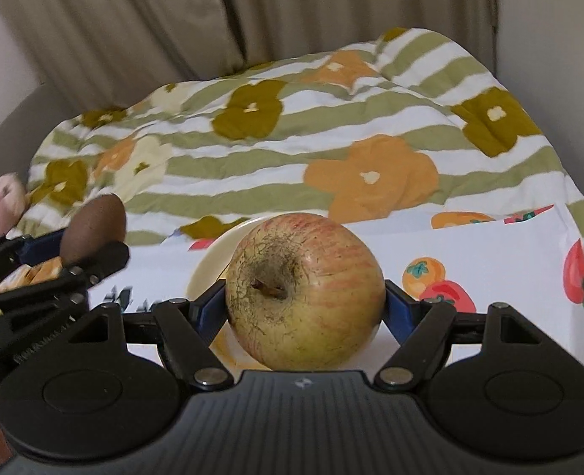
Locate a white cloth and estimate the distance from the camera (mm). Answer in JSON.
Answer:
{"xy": [487, 254], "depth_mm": 294}

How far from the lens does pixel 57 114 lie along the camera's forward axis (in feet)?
3.970

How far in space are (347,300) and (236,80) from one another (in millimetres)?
1076

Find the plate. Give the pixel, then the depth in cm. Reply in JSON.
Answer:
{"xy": [208, 262], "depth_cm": 35.8}

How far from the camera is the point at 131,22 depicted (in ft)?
3.096

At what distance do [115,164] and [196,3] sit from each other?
0.634m

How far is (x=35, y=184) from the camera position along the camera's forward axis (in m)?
0.976

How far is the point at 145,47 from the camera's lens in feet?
3.426

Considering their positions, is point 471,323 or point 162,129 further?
point 162,129

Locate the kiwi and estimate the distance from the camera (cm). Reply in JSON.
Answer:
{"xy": [94, 227], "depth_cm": 16.9}

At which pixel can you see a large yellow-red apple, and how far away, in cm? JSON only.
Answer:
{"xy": [304, 288], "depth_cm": 10.3}

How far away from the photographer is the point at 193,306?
0.105m

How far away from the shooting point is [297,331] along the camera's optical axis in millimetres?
102

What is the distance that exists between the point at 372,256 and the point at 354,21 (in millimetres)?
1228

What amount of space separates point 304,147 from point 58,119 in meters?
1.384

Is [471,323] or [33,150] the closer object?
[471,323]

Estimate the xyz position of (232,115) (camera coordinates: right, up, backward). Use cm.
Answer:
(-18.7, 37.3, -91.0)

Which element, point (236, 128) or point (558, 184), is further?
point (236, 128)

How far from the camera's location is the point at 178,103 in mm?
1103

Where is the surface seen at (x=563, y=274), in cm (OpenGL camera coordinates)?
(28.4, -4.7, -23.8)

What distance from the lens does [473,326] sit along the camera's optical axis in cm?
8.1
